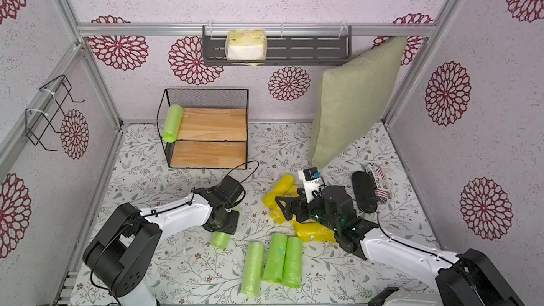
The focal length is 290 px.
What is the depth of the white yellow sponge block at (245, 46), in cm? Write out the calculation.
Physical span ≈ 11.5 cm
Opposite edges: (245, 28), (245, 64)
Span in the image = 64 − 28 = 36 px
Depth = focal length × physical span ÷ span in the image = 290 × 11.5 ÷ 36 = 92.6 cm
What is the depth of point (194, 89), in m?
1.169
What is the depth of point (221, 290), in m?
0.812
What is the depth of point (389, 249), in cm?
56.2
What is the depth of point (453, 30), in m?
0.908
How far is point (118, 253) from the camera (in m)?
0.457
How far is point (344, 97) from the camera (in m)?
0.858
